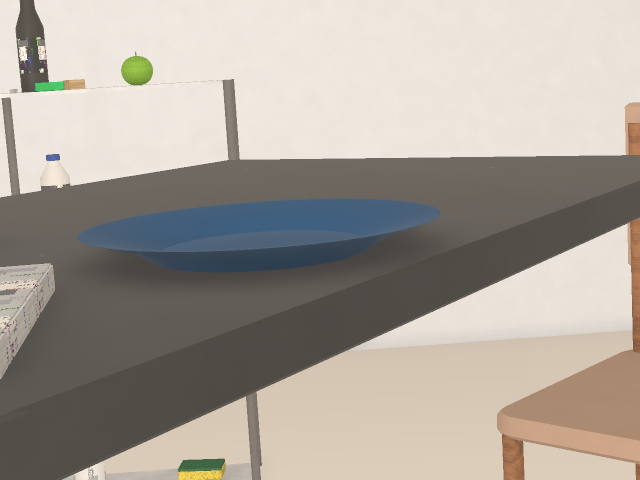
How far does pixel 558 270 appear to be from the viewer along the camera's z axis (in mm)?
3802

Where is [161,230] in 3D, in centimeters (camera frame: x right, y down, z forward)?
(-9.9, -0.6, 71.6)

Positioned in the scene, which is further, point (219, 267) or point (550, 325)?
point (550, 325)

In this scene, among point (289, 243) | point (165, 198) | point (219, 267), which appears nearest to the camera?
point (219, 267)

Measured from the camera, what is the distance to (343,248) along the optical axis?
610 millimetres

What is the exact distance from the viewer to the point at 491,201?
845 millimetres

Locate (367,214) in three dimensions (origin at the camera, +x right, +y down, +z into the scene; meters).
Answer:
(0.030, -0.016, 0.721)

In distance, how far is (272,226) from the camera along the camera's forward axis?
29.02 inches

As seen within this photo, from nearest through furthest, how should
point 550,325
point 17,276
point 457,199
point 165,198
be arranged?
point 17,276
point 457,199
point 165,198
point 550,325

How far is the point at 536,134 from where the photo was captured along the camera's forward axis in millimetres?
3732

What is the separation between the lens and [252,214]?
0.754m

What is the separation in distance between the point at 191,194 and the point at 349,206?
0.319 m

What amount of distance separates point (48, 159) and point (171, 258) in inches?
78.79

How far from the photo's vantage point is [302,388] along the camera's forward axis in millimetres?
3391

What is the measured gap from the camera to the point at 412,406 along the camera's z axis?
314.5 centimetres

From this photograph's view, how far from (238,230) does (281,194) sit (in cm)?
25.4

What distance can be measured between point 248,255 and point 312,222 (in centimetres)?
15.3

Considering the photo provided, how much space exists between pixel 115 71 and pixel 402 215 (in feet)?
10.051

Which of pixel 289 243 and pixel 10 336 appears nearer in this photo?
pixel 10 336

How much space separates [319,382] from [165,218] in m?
2.745

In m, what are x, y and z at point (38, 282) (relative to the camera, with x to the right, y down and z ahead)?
(-0.133, 0.020, 0.541)

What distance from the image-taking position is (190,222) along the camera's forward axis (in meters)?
0.737

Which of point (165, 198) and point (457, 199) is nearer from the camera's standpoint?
point (457, 199)
